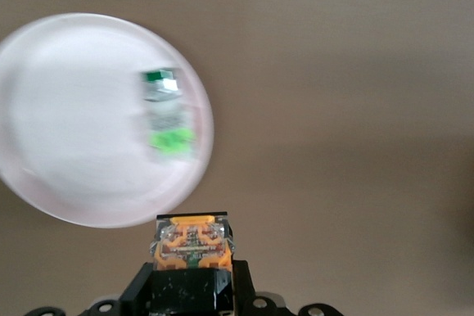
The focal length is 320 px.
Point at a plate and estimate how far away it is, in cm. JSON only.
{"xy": [61, 110], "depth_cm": 26.8}
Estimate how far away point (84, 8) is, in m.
0.24
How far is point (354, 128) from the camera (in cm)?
31.1
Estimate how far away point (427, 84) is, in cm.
30.4
